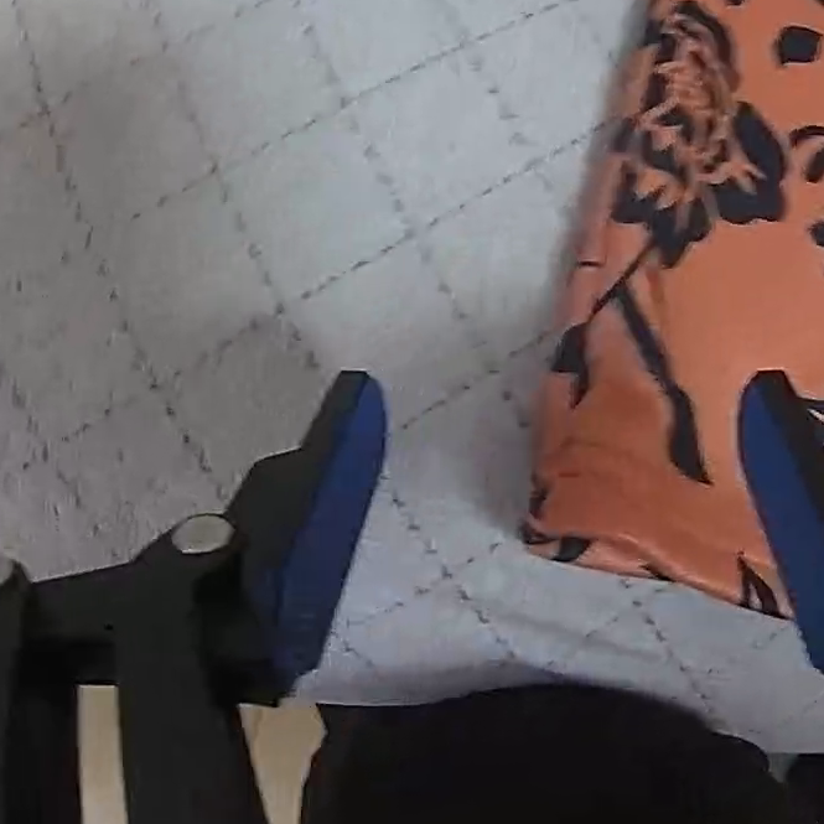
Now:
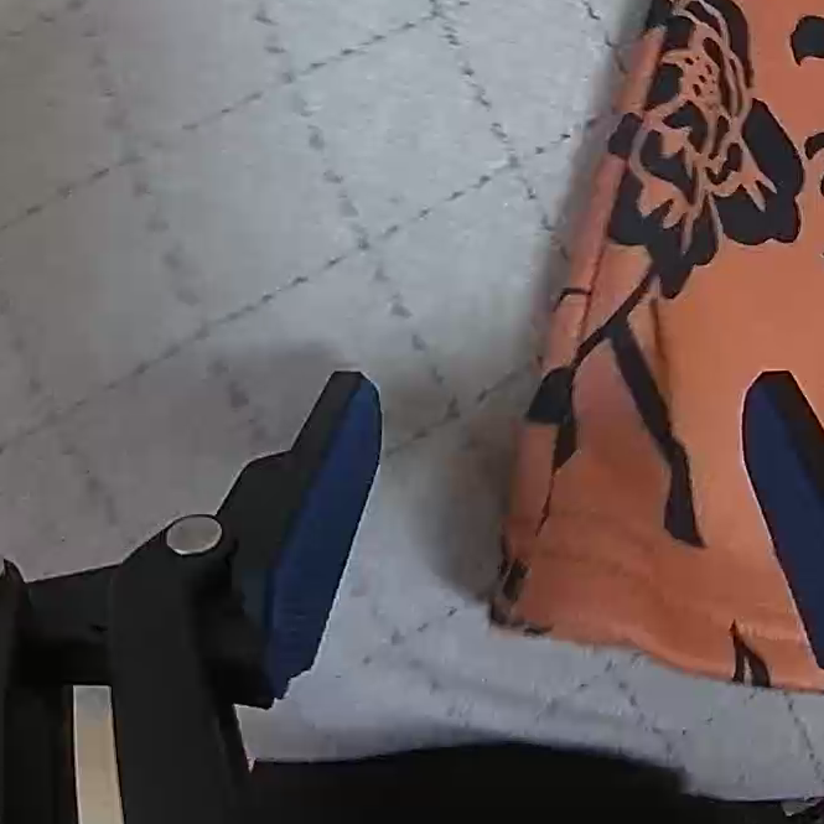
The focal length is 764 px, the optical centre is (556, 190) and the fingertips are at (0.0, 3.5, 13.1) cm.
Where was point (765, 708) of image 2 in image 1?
[786, 650]
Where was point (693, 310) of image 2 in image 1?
[689, 278]
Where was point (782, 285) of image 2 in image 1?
[770, 257]
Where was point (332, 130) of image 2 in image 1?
[382, 143]
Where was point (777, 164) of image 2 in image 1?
[764, 155]
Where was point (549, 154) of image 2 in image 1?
[564, 154]
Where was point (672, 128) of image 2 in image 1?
[663, 127]
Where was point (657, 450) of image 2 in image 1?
[661, 392]
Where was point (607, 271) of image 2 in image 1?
[612, 246]
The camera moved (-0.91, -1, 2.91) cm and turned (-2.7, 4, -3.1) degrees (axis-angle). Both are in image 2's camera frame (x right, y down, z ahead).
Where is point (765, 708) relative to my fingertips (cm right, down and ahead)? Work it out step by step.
In image 1: (786, 650)
Lens distortion: too large to triangulate
Depth: about 15.2 cm
Right of the camera: about 5.2 cm
Down from the camera: about 12.8 cm
From the fingertips = (right, down, depth) - fingertips = (5.2, 12.8, 15.2) - (0.0, 3.5, 13.1) = (5.2, 9.3, 2.1) cm
Would closing now pinch that exact spot? no
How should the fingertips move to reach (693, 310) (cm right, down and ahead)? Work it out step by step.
In image 1: (689, 278)
Lens distortion: small
Without the rotation = (689, 278) rotated by (2.7, -4, 3.1) degrees = (630, 247)
Shift in x = 630 - 693 = -63 px
Pixels from centre = 630 - 556 = 74 px
Depth = (focal length * move right - pixels from centre * move ahead) / shift = (764 * (-0.91) - 74 * 2.91) / (-63) = (-695.24 - 215.34) / (-63) = -910.58 / (-63) = 14.5 cm
Right of the camera = (x - centre x) * depth / focal length = (693 - 556) * 14.5 / 764 = 2.6 cm
Down from the camera = (y - centre y) * depth / focal length = (310 - 190) * 14.5 / 764 = 2.3 cm
From the fingertips = (right, down, depth) - fingertips = (2.6, 2.3, 14.5) - (0.0, 3.5, 13.1) = (2.6, -1.2, 1.4) cm
Would closing now pinch that exact spot? no
